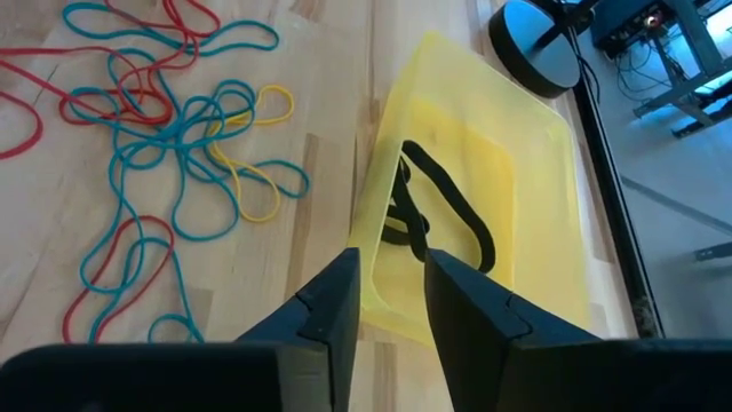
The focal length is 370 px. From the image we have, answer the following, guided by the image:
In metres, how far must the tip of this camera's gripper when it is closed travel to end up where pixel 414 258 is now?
0.202

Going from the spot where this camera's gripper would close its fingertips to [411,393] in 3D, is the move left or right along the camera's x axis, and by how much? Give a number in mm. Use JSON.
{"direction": "right", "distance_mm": 23}

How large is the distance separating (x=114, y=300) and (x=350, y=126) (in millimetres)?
215

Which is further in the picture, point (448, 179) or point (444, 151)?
point (444, 151)

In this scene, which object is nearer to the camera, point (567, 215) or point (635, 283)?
point (567, 215)

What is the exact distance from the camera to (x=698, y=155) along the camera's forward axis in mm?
3218

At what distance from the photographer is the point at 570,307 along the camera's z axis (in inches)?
11.50

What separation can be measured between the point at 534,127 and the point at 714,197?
3.760 m

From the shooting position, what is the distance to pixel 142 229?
221 mm

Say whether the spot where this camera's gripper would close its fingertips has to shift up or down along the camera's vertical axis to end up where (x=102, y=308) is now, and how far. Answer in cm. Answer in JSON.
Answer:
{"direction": "down", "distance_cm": 3.7}

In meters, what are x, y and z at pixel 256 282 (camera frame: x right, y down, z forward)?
(-0.069, 0.050, 0.241)

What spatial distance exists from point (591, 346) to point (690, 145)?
14.012ft

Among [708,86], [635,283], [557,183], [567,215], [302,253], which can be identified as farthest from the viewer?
[708,86]

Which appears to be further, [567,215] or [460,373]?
[567,215]

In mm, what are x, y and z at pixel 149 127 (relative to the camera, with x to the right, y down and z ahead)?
(-142, -50, 245)

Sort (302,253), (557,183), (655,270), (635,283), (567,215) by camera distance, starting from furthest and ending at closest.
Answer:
(655,270), (635,283), (557,183), (567,215), (302,253)

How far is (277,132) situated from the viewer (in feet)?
0.956

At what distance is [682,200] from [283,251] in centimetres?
345.2

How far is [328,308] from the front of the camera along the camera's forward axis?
6.8 cm

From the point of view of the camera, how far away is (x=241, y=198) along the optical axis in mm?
257

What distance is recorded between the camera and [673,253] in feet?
7.776

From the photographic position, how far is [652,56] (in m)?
3.142

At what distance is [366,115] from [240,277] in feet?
0.607

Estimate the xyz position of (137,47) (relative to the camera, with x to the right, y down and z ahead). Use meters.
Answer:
(-0.160, -0.111, 0.262)

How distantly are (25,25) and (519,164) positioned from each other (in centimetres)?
43.5

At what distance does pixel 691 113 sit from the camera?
9.702 ft

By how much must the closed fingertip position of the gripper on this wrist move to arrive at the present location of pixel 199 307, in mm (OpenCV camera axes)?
(-108, 43, 111)
